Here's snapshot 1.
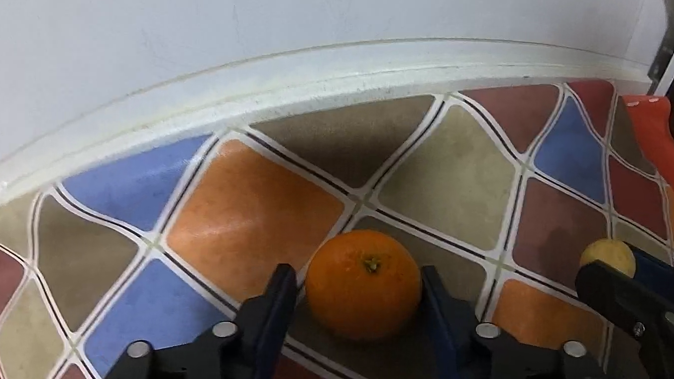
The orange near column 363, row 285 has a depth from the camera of 9.4 centimeters.
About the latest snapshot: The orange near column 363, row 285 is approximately 4.1 centimeters in width.
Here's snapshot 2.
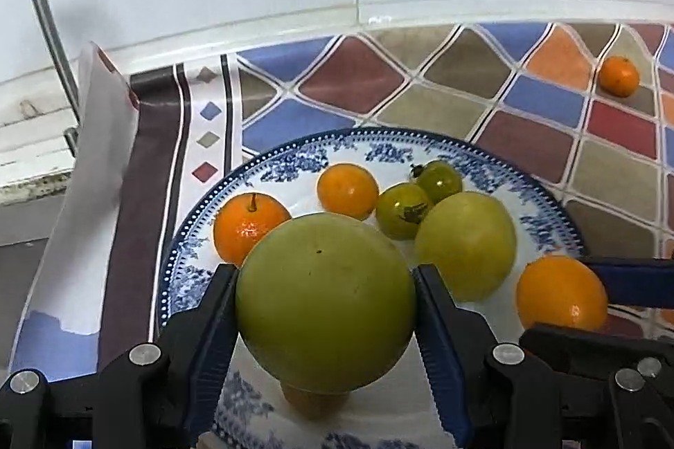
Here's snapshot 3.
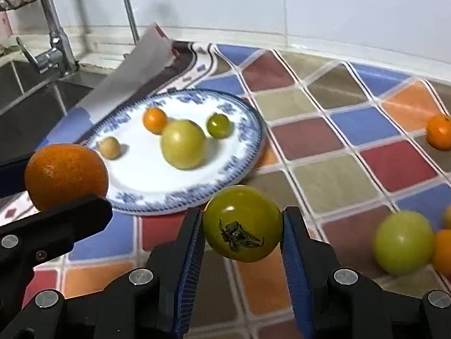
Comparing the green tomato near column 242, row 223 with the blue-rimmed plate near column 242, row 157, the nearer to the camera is the green tomato.
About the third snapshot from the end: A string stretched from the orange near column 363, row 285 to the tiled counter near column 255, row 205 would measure 6.8 centimeters.
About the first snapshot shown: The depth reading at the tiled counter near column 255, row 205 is 13.5 centimeters.
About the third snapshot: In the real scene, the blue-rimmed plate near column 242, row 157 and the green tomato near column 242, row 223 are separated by 21.7 centimeters, point to point.
